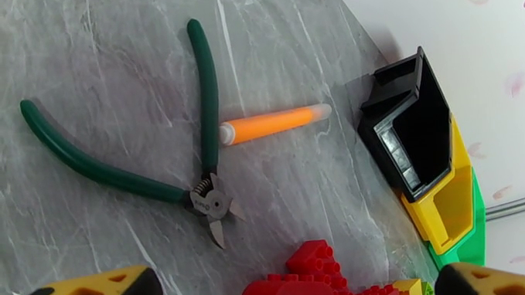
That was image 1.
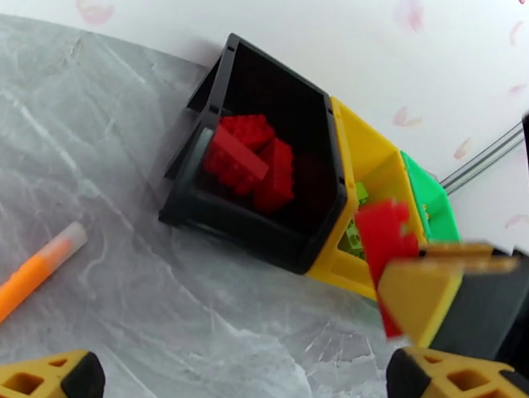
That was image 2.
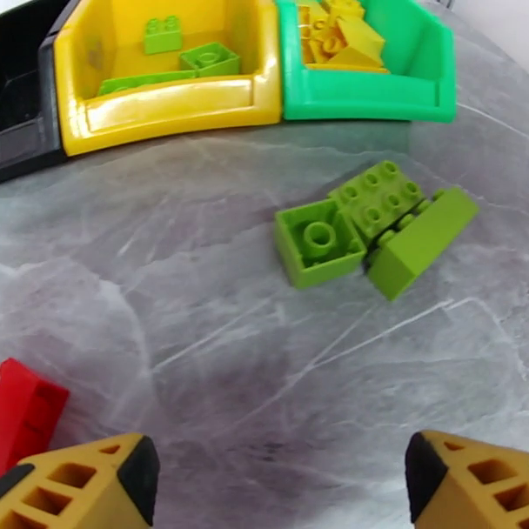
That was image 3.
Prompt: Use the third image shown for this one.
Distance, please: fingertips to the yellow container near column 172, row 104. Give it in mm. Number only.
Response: 167

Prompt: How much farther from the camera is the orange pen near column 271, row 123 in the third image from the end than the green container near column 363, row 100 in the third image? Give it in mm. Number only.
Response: 52

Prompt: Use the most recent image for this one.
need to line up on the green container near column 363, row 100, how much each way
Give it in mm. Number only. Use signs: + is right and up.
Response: [+45, +85]

